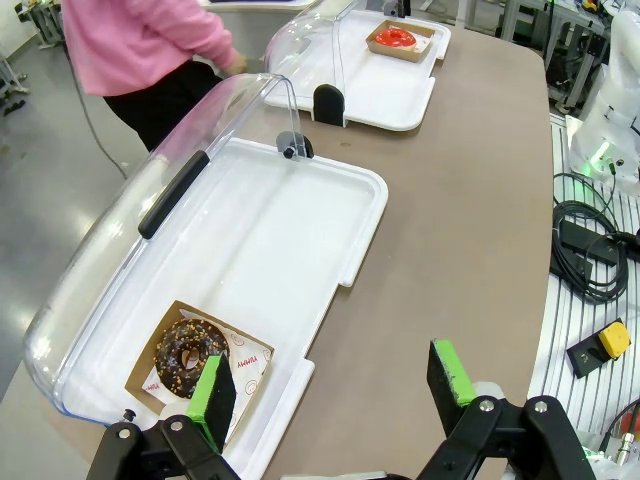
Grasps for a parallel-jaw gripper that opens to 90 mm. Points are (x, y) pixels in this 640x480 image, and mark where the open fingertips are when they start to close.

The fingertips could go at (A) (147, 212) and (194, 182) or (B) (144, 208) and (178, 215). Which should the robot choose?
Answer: B

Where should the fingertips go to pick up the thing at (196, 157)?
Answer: [[154, 194], [188, 200]]

